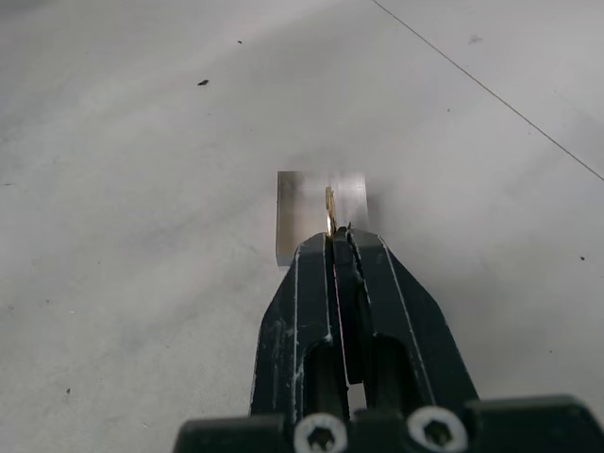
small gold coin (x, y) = (329,203)
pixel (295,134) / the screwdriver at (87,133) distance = Not visible.
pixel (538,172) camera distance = 148 mm.
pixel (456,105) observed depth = 160 mm.
